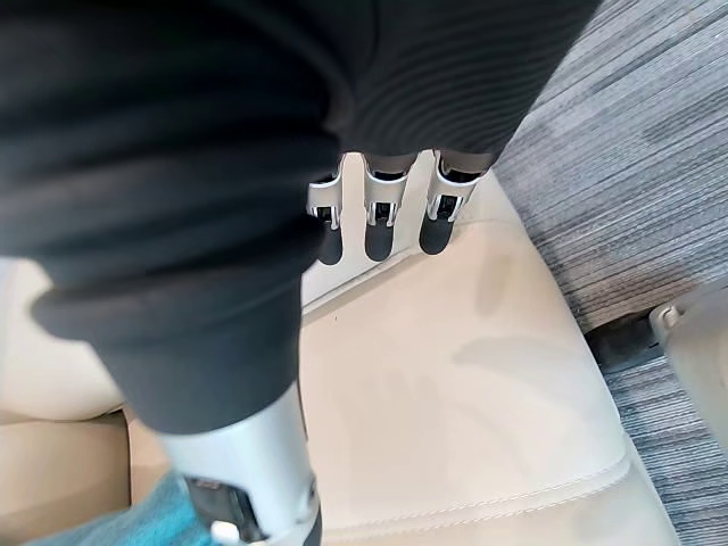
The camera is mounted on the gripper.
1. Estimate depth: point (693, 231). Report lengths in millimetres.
469 millimetres
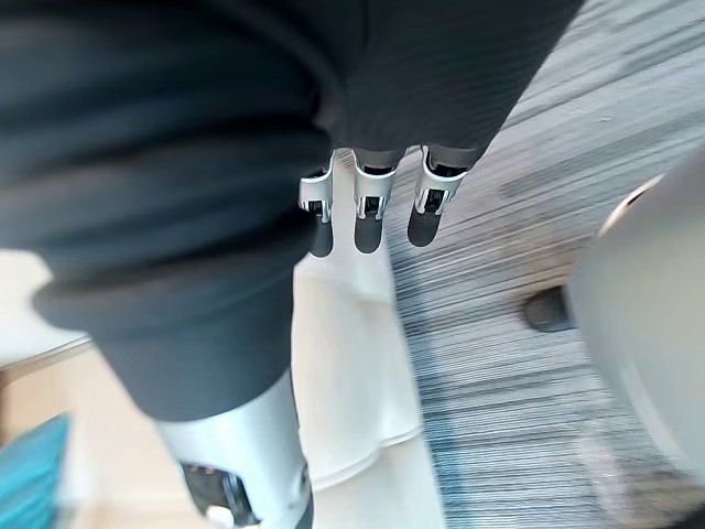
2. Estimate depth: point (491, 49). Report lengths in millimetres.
61 millimetres
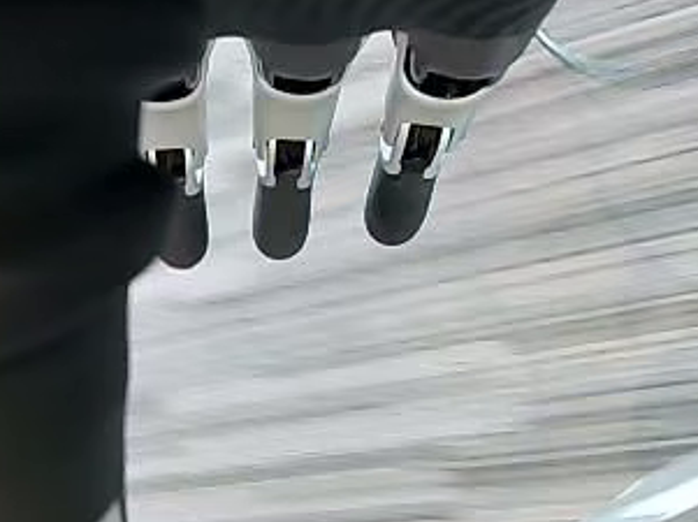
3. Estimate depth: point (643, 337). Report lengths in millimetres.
548 millimetres
